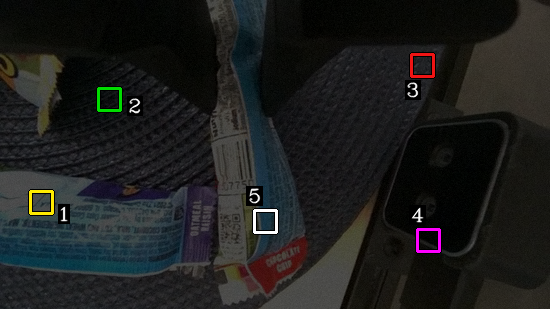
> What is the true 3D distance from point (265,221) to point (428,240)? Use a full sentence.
Point (428,240) lies at a distance from point (265,221) of about 2.1 in.
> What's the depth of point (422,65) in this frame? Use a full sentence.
Seen from the camera, point (422,65) lies at a depth of 5.0 in.
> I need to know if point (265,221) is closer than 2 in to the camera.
No
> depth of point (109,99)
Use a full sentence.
Measured from the camera, point (109,99) is 4.4 in away.
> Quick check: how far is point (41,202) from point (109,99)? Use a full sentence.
From point (41,202) to point (109,99) it is 1.8 in.
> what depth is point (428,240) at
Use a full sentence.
The image puts point (428,240) at a depth of 3.5 in.
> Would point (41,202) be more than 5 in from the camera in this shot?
No
